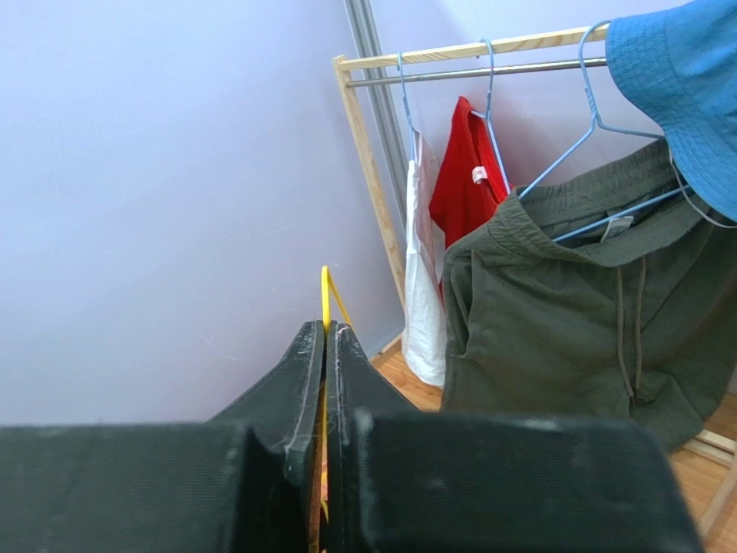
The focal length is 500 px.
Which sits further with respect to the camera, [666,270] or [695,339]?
[695,339]

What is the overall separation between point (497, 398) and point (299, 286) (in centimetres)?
44.9

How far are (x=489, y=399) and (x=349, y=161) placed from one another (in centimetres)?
53.7

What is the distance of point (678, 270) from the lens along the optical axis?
64.4 centimetres

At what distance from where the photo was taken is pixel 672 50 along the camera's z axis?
1.564 ft

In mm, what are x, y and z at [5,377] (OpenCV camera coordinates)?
(-532, 148, 675)

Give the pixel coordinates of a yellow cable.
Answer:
[325,298]

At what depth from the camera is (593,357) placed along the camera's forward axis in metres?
0.678

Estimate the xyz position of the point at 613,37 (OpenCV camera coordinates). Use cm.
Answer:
(23.9, -23.4, 50.4)

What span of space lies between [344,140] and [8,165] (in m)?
0.577

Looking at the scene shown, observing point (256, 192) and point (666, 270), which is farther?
point (256, 192)

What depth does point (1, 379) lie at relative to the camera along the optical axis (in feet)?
2.207

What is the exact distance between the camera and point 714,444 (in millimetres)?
717

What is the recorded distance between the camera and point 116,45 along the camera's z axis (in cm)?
67.3

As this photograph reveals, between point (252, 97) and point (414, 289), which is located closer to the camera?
point (414, 289)

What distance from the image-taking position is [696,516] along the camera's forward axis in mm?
677

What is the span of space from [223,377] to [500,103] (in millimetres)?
689

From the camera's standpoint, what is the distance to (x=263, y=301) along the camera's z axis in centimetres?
94.5
